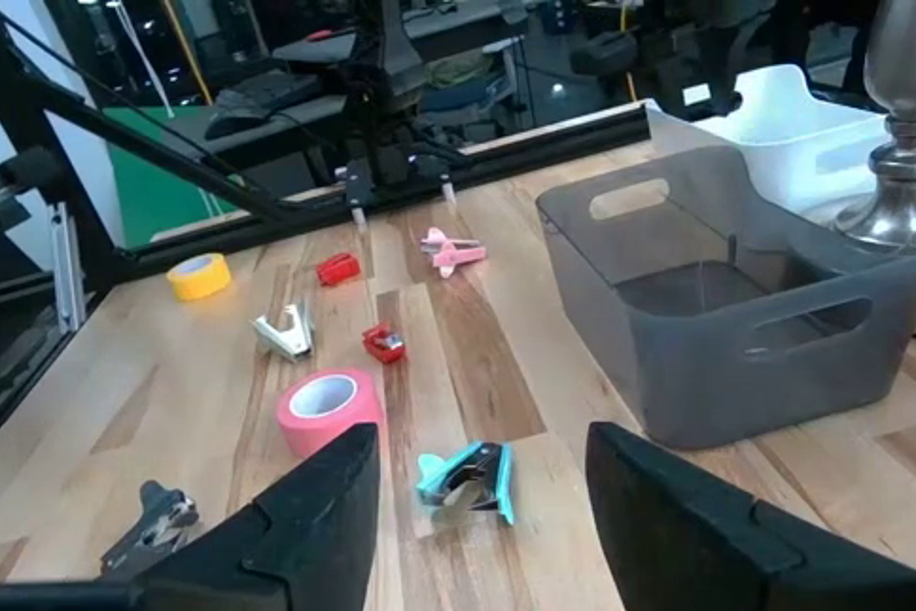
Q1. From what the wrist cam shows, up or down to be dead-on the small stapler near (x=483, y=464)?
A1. Down.

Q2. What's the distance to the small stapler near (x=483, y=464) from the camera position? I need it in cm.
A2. 30.6 centimeters.

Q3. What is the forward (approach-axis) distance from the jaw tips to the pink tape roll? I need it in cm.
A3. 25.0 centimeters.

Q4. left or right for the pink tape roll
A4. Left.

